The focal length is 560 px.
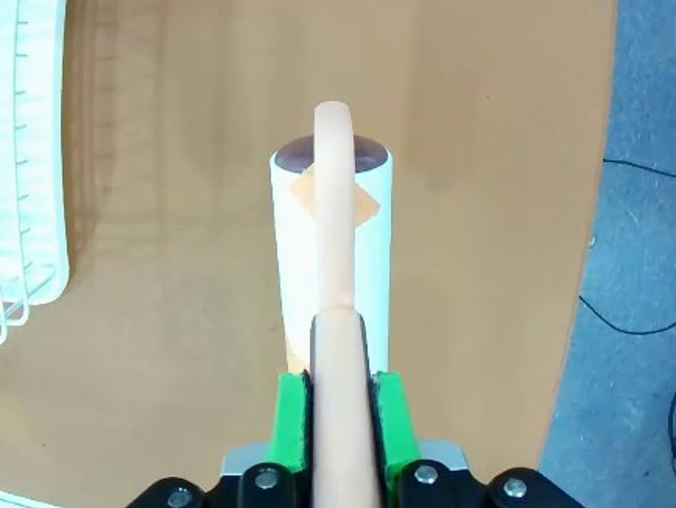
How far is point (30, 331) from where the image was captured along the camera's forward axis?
44.0 centimetres

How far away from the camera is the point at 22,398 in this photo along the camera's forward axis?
46.0 cm

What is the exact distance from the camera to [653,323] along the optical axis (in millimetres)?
1266

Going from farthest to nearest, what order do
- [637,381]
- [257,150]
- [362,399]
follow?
[637,381], [257,150], [362,399]

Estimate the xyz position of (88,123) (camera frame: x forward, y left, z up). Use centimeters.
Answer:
(38.7, 18.6, 9.8)

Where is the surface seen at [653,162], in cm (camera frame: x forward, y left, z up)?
(116.1, -72.9, 21.9)

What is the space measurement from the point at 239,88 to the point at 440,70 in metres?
0.136

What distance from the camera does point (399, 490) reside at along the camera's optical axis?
10.9 cm

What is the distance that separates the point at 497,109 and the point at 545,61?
0.048 meters

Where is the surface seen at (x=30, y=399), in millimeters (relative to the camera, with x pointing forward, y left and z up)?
(460, 287, -132)

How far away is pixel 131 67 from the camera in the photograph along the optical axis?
37.4 cm

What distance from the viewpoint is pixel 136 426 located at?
45.4 centimetres

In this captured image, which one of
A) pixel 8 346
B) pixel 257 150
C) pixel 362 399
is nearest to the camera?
pixel 362 399

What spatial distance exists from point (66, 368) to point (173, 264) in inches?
5.88

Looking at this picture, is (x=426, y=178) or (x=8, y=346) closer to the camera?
(x=426, y=178)

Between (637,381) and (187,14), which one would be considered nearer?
(187,14)

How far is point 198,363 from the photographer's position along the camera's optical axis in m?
0.432

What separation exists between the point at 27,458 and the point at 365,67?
1.569 feet

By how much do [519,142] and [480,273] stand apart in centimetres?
9.6

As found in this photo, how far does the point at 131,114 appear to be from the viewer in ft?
1.256

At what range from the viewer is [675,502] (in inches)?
55.30

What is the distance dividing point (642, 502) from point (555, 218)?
1496 mm

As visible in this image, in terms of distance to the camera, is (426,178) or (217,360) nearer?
(426,178)
